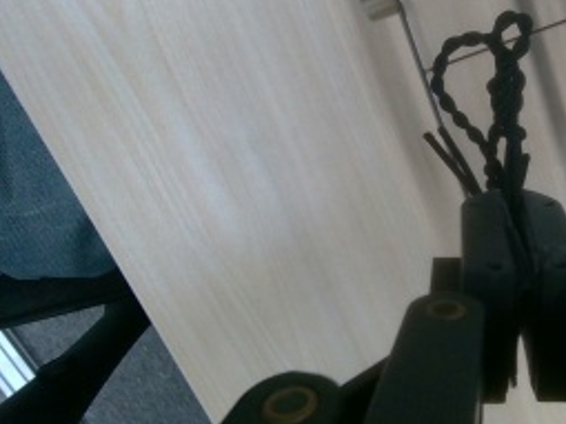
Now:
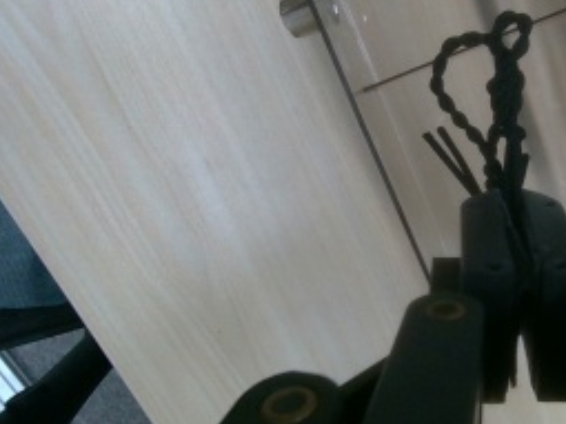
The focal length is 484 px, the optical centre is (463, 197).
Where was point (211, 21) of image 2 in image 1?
[268, 7]
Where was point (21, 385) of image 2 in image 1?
[27, 367]
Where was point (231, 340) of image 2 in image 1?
[269, 309]
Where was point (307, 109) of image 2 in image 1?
[352, 92]
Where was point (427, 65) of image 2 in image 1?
[468, 56]
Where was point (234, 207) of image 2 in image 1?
[279, 182]
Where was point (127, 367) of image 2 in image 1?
[169, 332]
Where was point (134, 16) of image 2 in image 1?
[195, 0]
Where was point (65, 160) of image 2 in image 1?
[123, 134]
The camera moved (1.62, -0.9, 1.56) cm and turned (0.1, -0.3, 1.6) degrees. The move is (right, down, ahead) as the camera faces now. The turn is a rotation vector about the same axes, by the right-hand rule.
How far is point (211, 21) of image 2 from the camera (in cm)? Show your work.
Same point in image 1: (268, 7)
Lens distortion: small
Corrected for the turn = (268, 7) rotated by (-0.1, 0.3, -1.6) degrees = (266, 14)
Disparity in x = 266 - 211 = 55 px
Pixels from centre = 266 - 463 = -197 px
Depth = (focal length · move right - pixels from centre · move ahead) / disparity = (484 · 1.62 - (-197) · 1.56) / 55 = (784.08 - (-307.32)) / 55 = 1091.4 / 55 = 19.8 cm
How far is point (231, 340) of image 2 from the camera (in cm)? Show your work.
Same point in image 1: (269, 309)
Lens distortion: small
Corrected for the turn = (269, 309) rotated by (-0.1, 0.3, -1.6) degrees = (275, 315)
Disparity in x = 275 - 231 = 44 px
Pixels from centre = 275 - 463 = -188 px
Depth = (focal length · move right - pixels from centre · move ahead) / disparity = (484 · 1.62 - (-188) · 1.56) / 44 = (784.08 - (-293.28)) / 44 = 1077.36 / 44 = 24.5 cm
